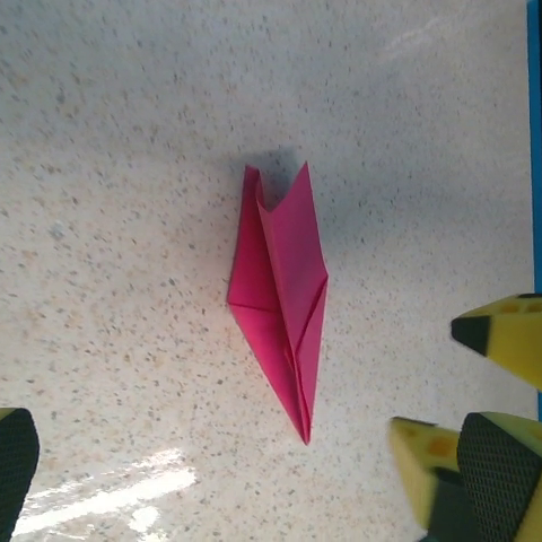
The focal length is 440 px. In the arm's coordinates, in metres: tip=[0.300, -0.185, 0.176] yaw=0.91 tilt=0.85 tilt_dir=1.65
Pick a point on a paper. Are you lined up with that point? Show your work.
Paper: pixel (279, 277)
Going straight down, the gripper lands at: (39, 352)
Error right in the picture ~ 0.136 m
Error up in the picture ~ 0.041 m
Picture right, in the arm's axes = (cos(yaw), sin(yaw)) = (cos(0.91), sin(0.91)) = (0.614, 0.790)
Picture up, in the arm's axes = (-sin(yaw), cos(yaw)) = (-0.790, 0.614)
Move = error right * picture right + error up * picture up = 0.136 * (0.614, 0.790) + 0.041 * (-0.790, 0.614) = (0.051, 0.133) m
New position = tip + move = (0.300, -0.185) + (0.051, 0.133) = (0.351, -0.052) m
Length of the move = sqrt(0.051**2 + 0.133**2) = 0.142 m
Lined up (within 0.02 m)? 0.142 >= 0.02, so no
